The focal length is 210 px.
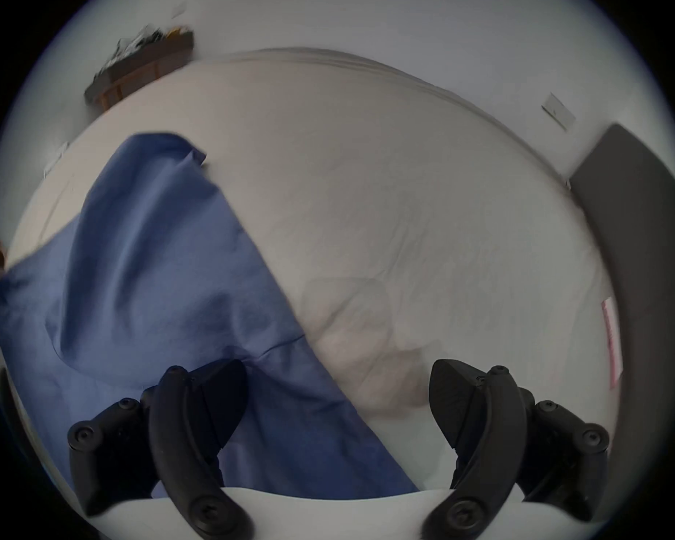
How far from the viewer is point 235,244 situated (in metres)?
0.114

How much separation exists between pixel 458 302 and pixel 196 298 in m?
0.160

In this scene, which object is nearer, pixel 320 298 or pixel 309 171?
pixel 320 298

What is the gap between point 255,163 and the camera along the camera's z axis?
148 millimetres

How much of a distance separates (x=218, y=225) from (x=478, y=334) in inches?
7.26

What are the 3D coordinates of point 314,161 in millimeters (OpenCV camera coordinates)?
(-20, -91, 157)

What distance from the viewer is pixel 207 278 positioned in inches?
4.03

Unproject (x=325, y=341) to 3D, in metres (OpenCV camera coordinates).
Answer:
(-0.006, 0.036, 0.099)

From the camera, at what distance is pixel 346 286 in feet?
0.374

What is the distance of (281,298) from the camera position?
0.105 metres

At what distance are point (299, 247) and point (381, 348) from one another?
0.240 feet

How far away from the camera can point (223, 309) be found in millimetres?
98

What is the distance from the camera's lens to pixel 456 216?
157mm

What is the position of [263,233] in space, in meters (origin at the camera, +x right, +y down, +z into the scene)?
(-0.046, -0.022, 0.121)

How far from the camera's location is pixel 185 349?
0.278 ft

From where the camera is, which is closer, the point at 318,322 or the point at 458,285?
the point at 318,322

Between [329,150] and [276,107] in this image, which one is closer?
[329,150]

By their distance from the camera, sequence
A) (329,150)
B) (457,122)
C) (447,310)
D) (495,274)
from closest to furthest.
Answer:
(447,310) < (495,274) < (329,150) < (457,122)

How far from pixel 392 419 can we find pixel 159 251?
0.563 ft

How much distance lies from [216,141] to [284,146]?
75 millimetres

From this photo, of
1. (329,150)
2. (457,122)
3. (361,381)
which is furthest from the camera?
(457,122)

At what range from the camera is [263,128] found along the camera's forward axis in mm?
175

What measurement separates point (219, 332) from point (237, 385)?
39 millimetres
